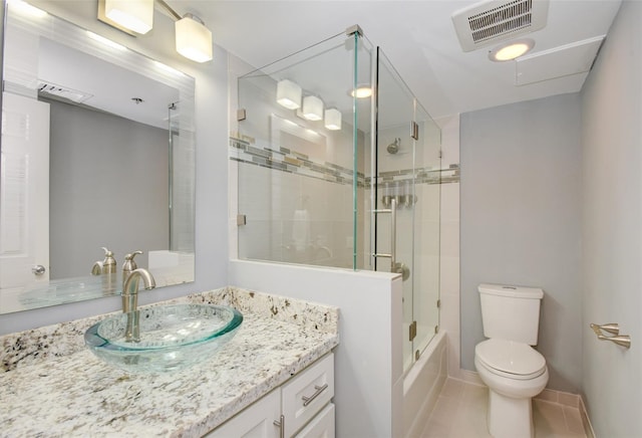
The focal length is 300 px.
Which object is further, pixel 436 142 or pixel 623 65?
pixel 436 142

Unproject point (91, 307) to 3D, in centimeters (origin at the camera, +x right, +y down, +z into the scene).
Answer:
(-87, 34, 114)

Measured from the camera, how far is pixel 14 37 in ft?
3.21

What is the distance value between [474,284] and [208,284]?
208cm

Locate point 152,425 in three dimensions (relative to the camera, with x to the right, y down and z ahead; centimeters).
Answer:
(-39, 48, 70)

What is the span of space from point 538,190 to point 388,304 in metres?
1.86

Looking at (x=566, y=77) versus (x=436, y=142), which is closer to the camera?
(x=566, y=77)

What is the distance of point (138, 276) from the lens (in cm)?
113

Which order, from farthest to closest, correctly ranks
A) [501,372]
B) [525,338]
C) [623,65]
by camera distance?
1. [525,338]
2. [501,372]
3. [623,65]

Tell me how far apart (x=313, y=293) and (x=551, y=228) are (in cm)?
198

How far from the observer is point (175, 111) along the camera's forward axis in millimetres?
1431

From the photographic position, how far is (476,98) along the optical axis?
7.59ft

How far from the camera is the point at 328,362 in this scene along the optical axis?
125 cm

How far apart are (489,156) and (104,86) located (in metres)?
2.57

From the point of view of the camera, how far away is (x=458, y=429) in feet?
6.30

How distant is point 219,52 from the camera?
1636 mm

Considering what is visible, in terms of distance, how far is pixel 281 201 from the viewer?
1729 millimetres

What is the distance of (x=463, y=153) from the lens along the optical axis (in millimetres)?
2557

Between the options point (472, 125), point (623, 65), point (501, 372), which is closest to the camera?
point (623, 65)

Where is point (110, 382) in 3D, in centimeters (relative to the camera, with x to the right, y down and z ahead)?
(-63, 48, 90)

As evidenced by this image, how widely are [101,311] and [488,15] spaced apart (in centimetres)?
206

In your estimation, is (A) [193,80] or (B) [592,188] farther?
(B) [592,188]

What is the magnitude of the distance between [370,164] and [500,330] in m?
1.69
